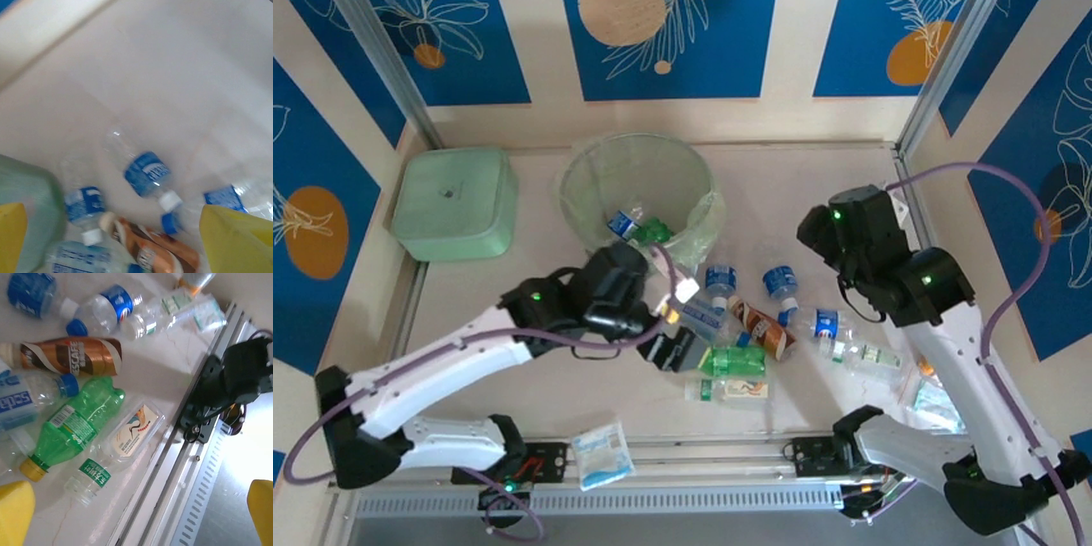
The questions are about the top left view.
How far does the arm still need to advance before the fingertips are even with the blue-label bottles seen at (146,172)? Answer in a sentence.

Along where the gripper points, the separation between its tips and the blue-label bottles seen at (146,172) is 21 cm.

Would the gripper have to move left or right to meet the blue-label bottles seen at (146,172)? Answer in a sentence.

To center on the blue-label bottles seen at (146,172), the arm must translate right.

